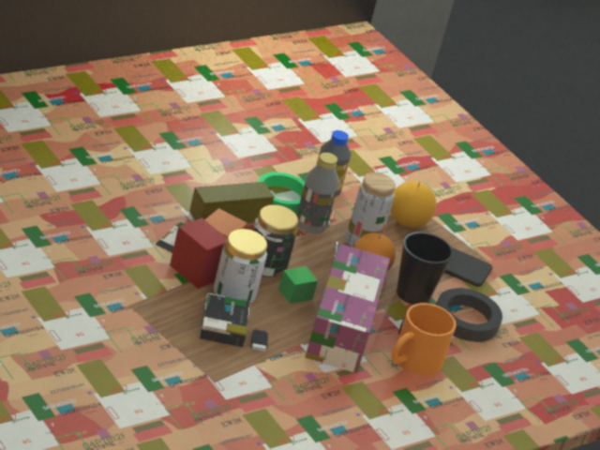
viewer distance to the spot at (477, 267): 3.20 meters
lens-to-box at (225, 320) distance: 2.90 meters
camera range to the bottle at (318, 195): 3.14 meters
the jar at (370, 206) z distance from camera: 3.12 meters
